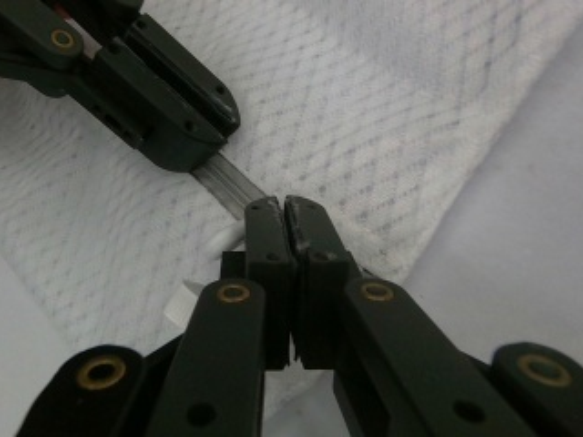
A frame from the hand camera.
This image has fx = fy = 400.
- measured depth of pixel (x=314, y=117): 0.128 metres
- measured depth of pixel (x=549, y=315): 0.098 metres
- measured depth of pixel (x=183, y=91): 0.114 metres
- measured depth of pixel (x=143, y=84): 0.105 metres
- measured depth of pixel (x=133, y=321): 0.112 metres
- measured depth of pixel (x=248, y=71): 0.141 metres
